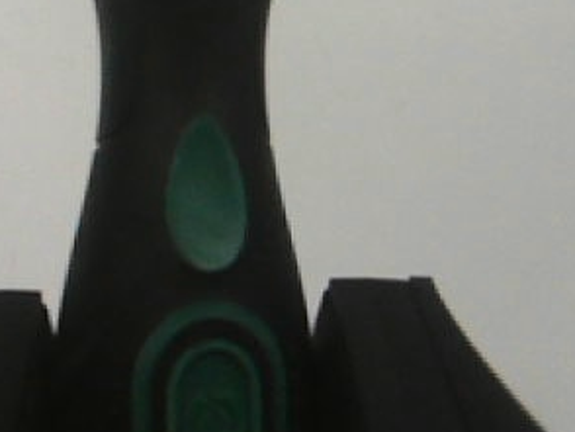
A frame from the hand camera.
Q1. I need to know: is the spot at pixel (x=132, y=225) over 21 centimetres from the camera?
a. No
b. Yes
A1. a. No

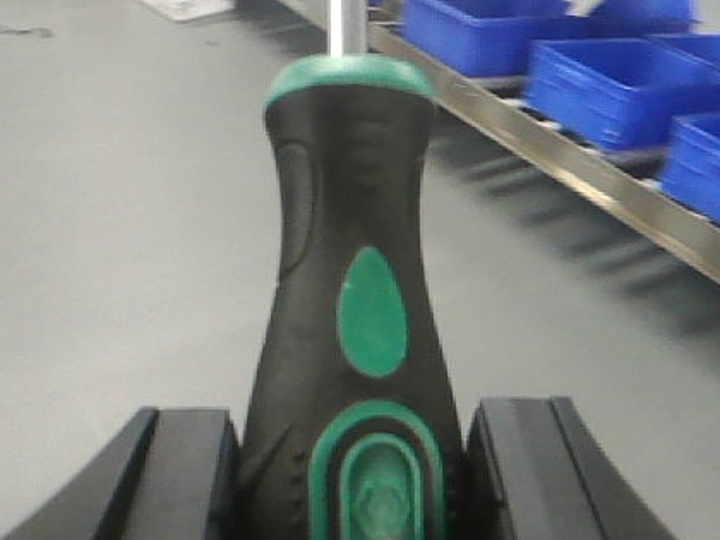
Q2. I need to know: is the spot at pixel (x=487, y=102) over 100 centimetres from the camera?
a. Yes
b. No
A2. a. Yes

